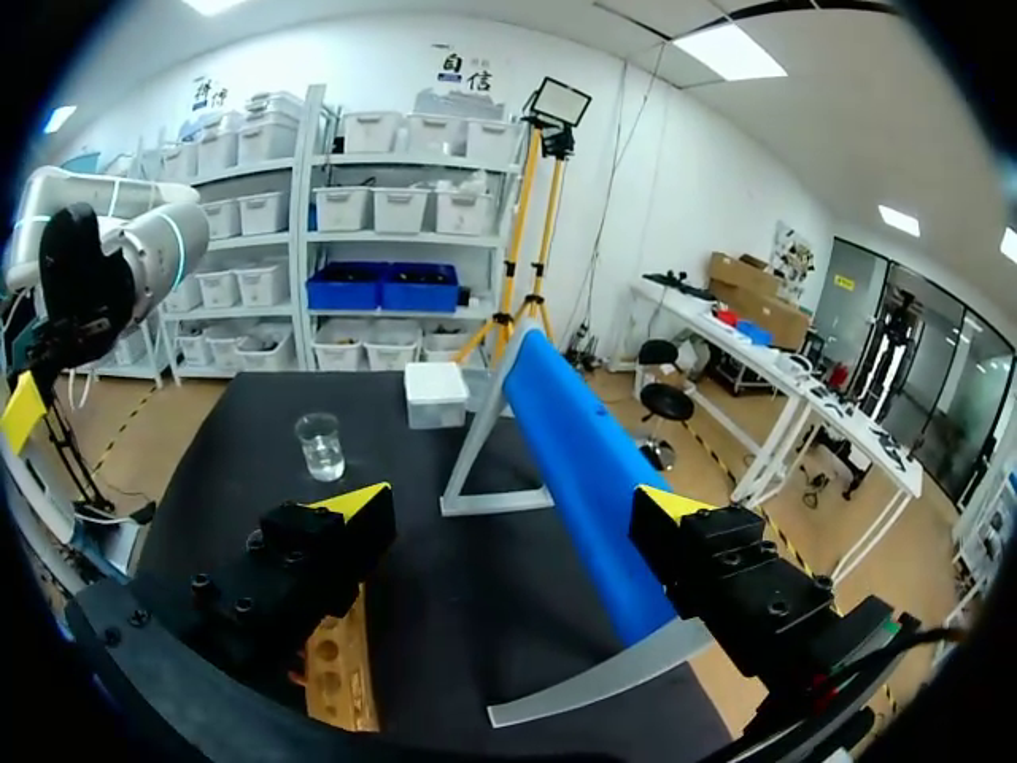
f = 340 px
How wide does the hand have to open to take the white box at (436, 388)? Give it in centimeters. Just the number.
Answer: 10.5
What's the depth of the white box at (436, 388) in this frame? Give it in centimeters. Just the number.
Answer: 56.8
